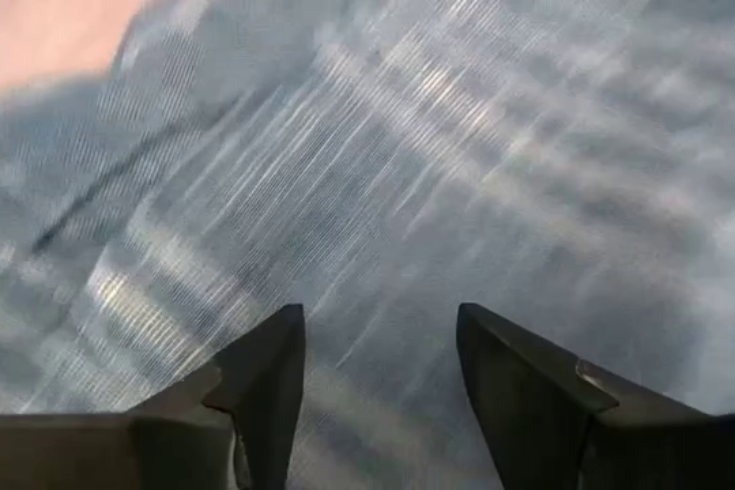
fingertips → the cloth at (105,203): 7.5 cm
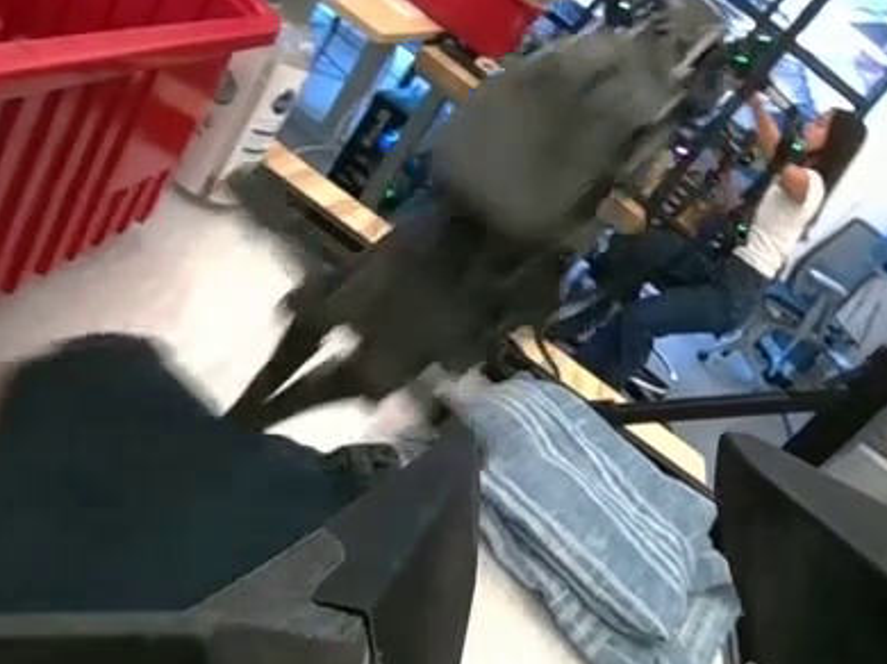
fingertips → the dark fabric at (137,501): 41.9 cm
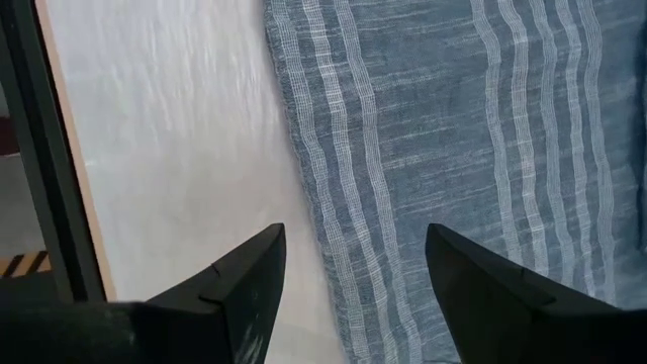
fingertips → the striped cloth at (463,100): 11.1 cm
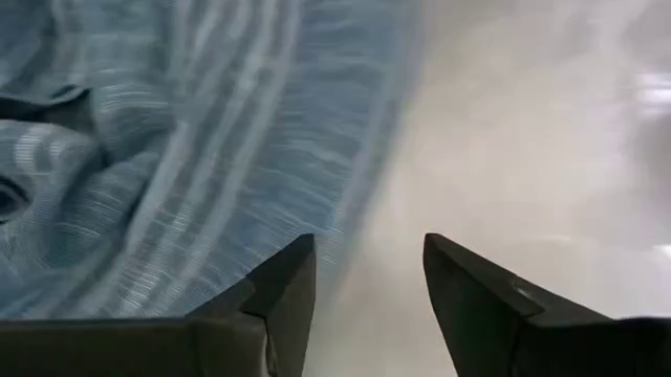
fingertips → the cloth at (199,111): 11.7 cm
